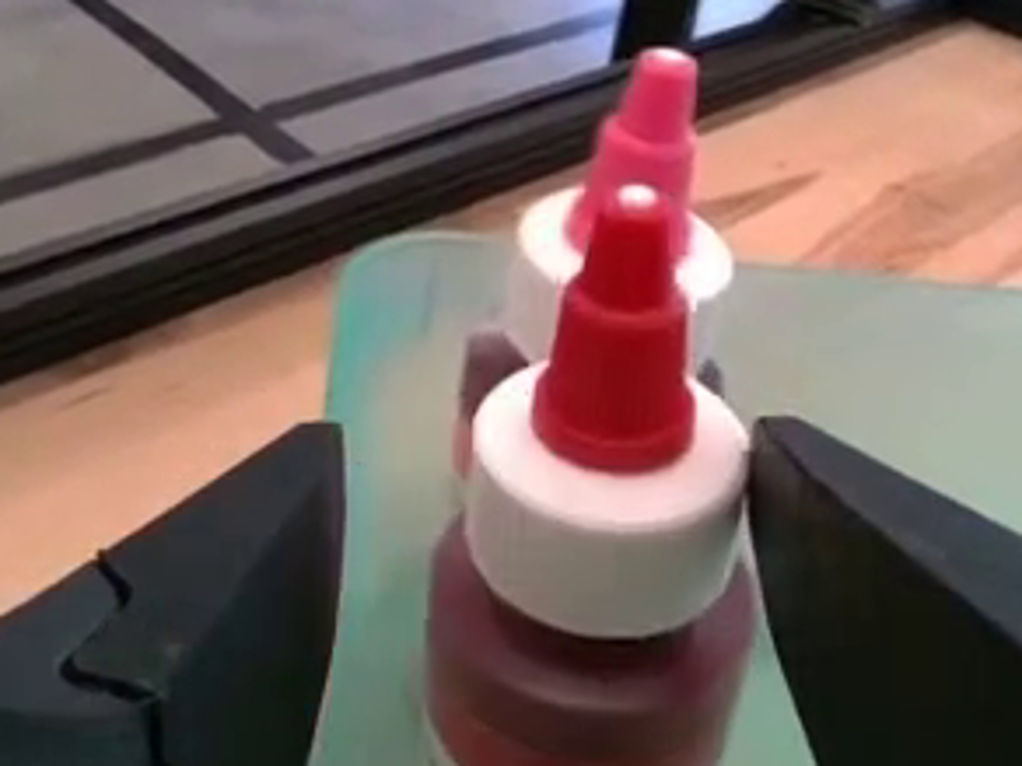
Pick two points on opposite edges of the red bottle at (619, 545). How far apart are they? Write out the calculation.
Actual size ≈ 3.1 cm
Edge pixels: (441, 541), (735, 549)
Size in pixels = √((735 − 441)² + (549 − 541)²) = 294 px
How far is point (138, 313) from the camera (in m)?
0.266
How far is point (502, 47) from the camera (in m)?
2.427
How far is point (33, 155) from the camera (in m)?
1.877
